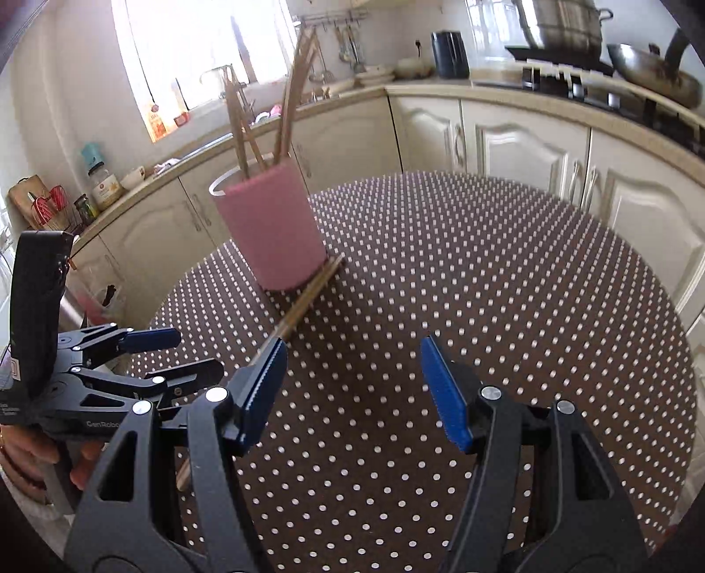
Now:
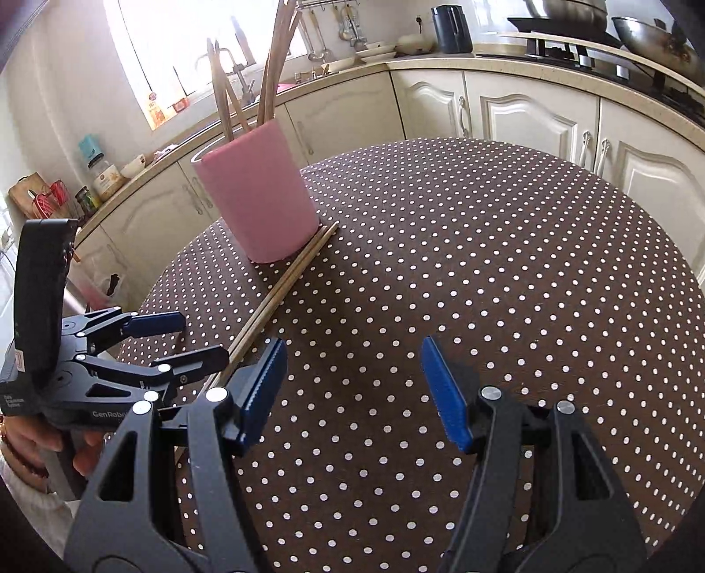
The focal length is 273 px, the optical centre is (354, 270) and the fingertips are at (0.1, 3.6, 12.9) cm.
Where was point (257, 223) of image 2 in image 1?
[272, 255]
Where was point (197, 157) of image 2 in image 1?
[215, 189]
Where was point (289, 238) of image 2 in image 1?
[299, 268]
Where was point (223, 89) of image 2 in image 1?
[240, 125]
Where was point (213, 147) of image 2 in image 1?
[230, 181]
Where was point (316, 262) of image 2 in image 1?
[325, 292]
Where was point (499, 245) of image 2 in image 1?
[489, 279]
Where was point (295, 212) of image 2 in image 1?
[307, 246]
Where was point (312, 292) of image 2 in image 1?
[323, 319]
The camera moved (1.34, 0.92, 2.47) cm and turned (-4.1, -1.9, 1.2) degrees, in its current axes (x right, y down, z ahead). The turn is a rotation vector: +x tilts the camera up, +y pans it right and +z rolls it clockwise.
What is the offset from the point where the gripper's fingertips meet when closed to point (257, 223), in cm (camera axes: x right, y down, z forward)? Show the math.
In image 1: (272, 255)
Lens distortion: too large to triangulate
Estimated depth ≈ 21.0 cm
Right of the camera ≈ -7.9 cm
Down from the camera ≈ -3.9 cm
Offset = (right, down, depth) - fingertips = (-7.9, -3.9, 21.0) - (0.1, 3.6, 12.9) = (-8.0, -7.5, 8.1) cm
If I closed now, would that point be between the fingertips? no
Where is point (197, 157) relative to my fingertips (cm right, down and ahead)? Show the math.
In image 1: (215, 189)
Lens distortion: too large to triangulate
Estimated depth ≈ 19.0 cm
Right of the camera ≈ -13.4 cm
Down from the camera ≈ -9.7 cm
Offset = (right, down, depth) - fingertips = (-13.4, -9.7, 19.0) - (0.1, 3.6, 12.9) = (-13.5, -13.3, 6.1) cm
If I closed now, would that point be between the fingertips? no
